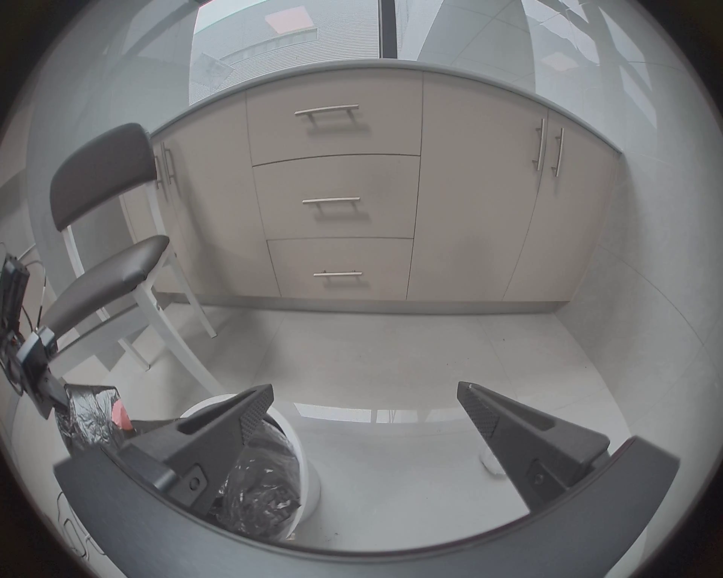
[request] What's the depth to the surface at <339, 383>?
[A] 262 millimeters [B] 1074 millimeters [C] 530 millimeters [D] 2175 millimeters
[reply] [C] 530 millimeters
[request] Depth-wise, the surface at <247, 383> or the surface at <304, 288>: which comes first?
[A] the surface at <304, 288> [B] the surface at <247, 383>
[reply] [B] the surface at <247, 383>
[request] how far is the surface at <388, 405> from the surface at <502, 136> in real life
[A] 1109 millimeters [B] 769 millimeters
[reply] [B] 769 millimeters
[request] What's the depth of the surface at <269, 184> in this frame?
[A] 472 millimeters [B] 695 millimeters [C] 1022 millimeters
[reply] [A] 472 millimeters
